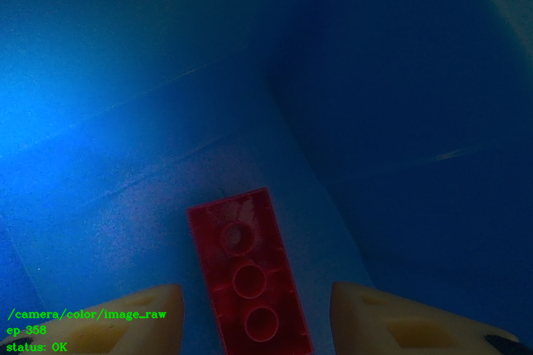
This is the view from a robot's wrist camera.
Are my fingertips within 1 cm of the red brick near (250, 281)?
no
